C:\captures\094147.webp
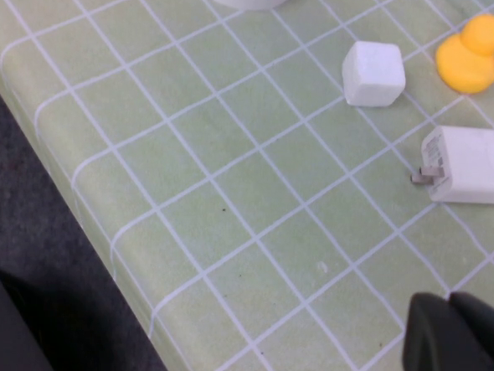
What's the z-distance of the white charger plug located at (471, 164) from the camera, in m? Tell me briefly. The white charger plug located at (471, 164) sits about 0.324 metres away.
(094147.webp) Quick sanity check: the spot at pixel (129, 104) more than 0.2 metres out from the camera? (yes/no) yes
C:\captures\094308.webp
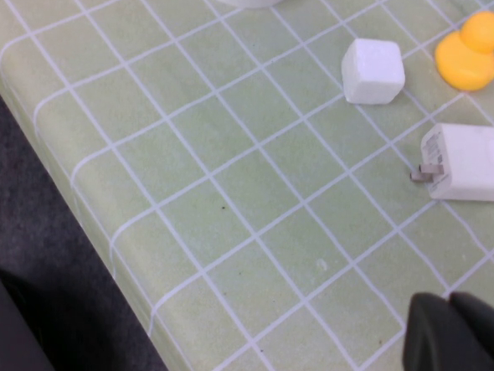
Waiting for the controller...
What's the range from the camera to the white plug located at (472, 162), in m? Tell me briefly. I'd say 0.324 metres.
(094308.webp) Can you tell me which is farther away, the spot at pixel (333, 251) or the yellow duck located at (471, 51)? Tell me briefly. The yellow duck located at (471, 51) sits farther back.
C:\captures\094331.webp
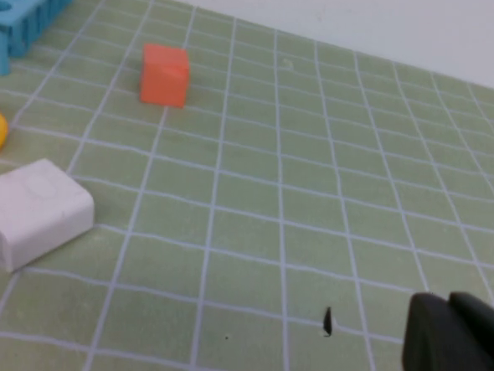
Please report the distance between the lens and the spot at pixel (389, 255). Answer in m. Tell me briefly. Roughly 0.353 metres from the viewpoint.
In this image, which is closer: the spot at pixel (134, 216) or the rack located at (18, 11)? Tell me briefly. The spot at pixel (134, 216) is nearer.
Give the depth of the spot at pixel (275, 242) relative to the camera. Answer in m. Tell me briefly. The depth is 0.332 metres.
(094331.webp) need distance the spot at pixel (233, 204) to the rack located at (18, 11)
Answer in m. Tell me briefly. The distance is about 0.215 metres.
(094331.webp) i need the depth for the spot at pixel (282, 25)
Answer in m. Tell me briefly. Roughly 0.611 metres.
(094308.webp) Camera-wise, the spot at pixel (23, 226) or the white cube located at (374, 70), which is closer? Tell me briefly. It looks like the white cube located at (374, 70) is nearer.
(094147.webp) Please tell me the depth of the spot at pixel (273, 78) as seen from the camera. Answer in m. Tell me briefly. Roughly 0.358 metres.
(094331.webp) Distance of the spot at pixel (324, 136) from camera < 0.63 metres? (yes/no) yes
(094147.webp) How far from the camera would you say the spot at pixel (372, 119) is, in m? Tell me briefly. About 0.359 metres from the camera.
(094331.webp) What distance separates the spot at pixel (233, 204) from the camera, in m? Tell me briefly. I'd say 0.350 metres.
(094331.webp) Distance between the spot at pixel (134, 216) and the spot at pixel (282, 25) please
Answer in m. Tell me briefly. I'd say 0.380 metres.
